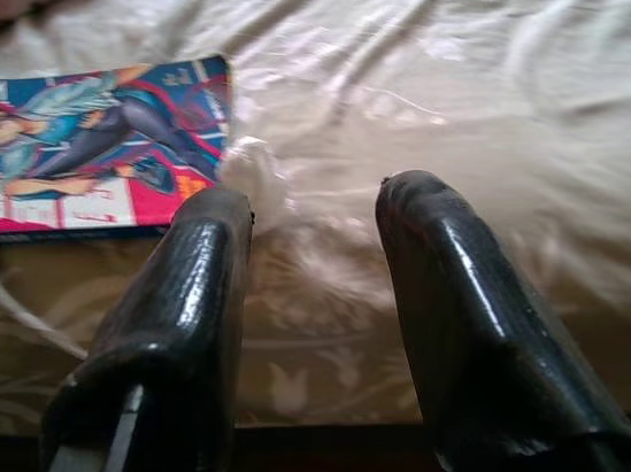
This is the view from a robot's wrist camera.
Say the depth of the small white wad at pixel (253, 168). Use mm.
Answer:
About 267 mm.
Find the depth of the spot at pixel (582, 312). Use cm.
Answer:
About 28 cm.
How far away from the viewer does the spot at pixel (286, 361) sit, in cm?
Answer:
About 31 cm.
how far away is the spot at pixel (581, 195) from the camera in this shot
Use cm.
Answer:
About 29 cm.
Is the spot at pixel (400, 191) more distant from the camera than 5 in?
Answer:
No.
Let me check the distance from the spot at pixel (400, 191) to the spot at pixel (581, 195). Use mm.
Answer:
About 258 mm.
